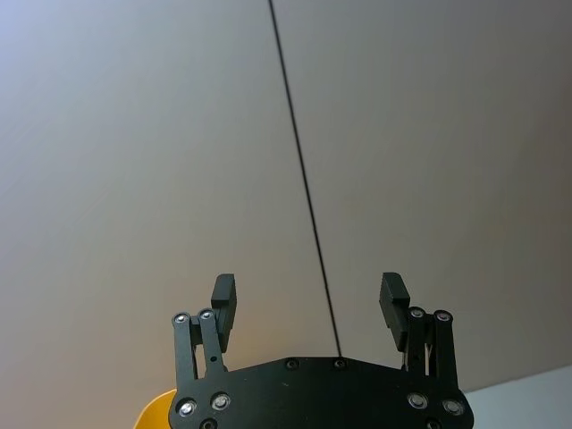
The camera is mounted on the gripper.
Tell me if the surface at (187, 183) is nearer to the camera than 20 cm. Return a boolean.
False
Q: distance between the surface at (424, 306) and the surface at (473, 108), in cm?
25.2 cm.
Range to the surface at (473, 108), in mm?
412 mm.
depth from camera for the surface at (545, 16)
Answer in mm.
399 mm.
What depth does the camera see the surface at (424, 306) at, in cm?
45.5 cm.
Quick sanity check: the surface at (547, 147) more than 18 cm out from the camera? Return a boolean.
True
